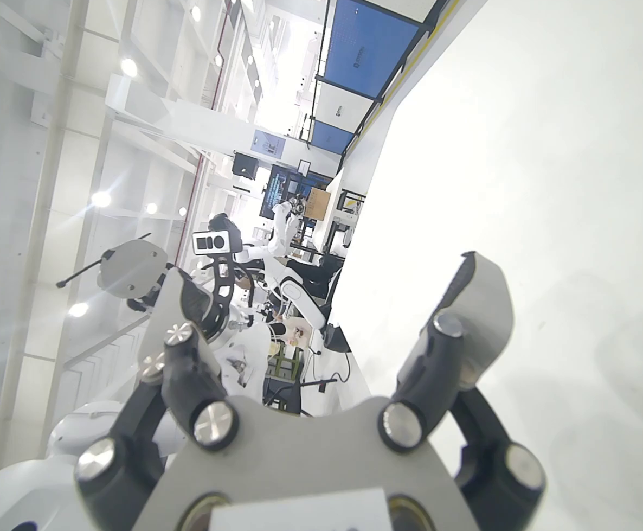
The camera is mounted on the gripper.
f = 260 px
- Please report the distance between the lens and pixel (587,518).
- 0.4 feet
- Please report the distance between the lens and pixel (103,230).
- 12.2 feet
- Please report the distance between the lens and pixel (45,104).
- 8.9 feet
